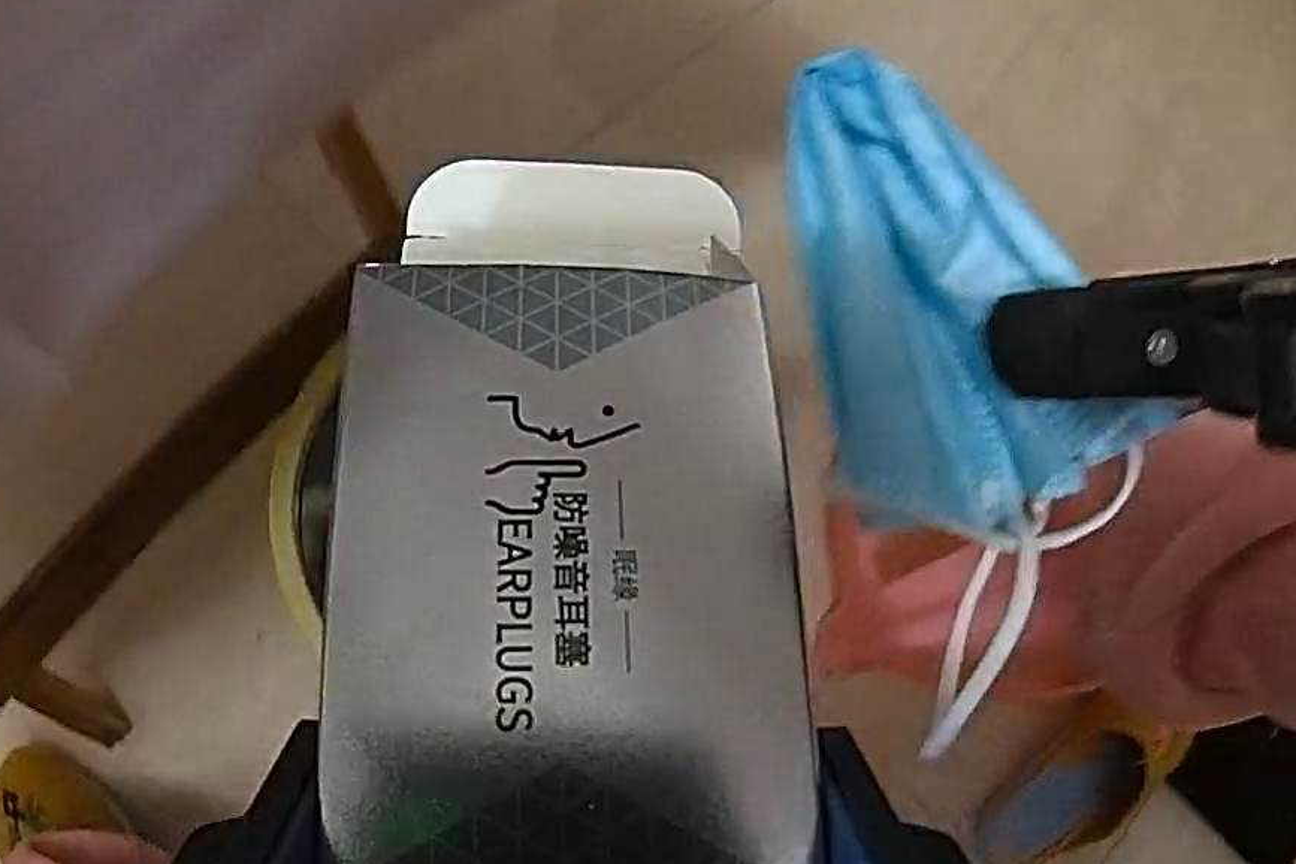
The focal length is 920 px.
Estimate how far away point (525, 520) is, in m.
0.12
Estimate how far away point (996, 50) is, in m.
0.89
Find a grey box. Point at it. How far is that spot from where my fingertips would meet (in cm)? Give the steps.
Where the fingertips would meet: pixel (581, 743), depth ≈ 13.1 cm
Grey box: pixel (565, 677), depth ≈ 11.0 cm
Forward = object depth - fingertip depth = 11.0 - 13.1 = -2.1 cm
Right of the fingertips ≈ -0.2 cm
Down from the fingertips ≈ -1.4 cm
Distance = sqrt(forward^2 + right^2 + down^2) = sqrt((-2.1)^2 + (-0.2)^2 + (-1.4)^2) = 2.5 cm
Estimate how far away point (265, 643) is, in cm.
68.8
